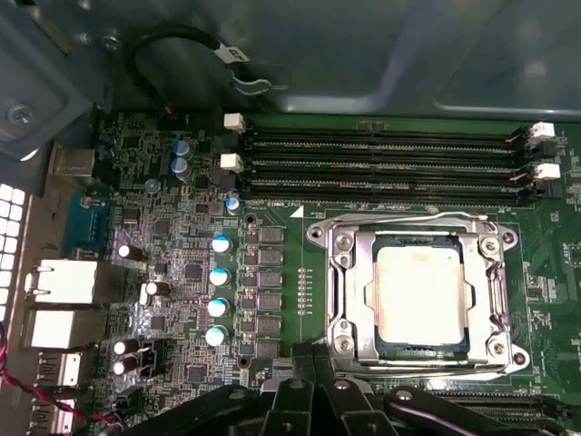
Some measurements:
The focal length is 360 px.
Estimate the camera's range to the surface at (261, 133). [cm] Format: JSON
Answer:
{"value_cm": 18.2}
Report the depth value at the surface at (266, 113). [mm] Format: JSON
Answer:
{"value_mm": 189}
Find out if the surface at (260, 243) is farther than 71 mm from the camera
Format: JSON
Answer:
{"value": true}
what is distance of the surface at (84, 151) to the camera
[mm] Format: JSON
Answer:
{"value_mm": 155}
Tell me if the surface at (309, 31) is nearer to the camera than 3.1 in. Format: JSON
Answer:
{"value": false}
